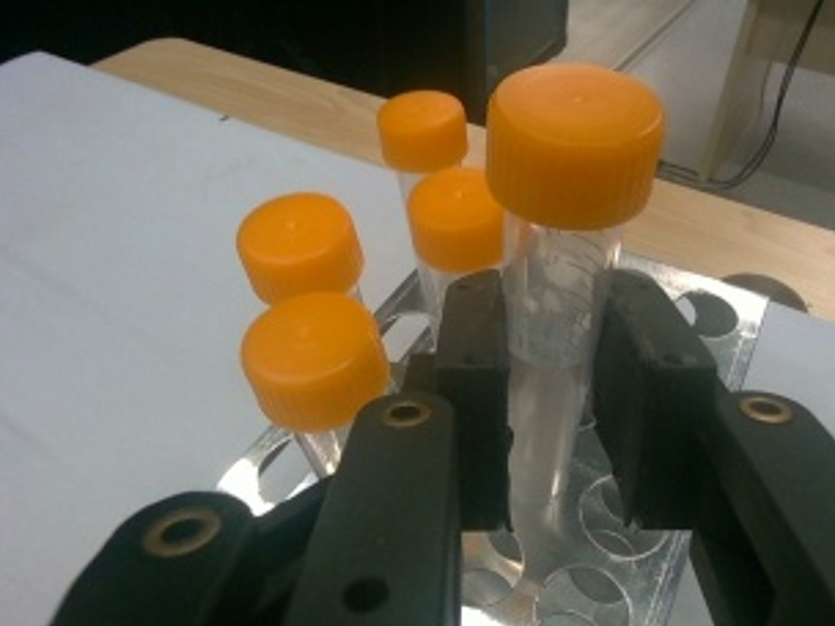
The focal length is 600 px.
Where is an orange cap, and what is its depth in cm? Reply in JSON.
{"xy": [575, 116], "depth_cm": 6.1}
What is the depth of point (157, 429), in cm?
23.2
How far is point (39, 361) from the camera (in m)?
0.254
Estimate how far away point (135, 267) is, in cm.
29.4
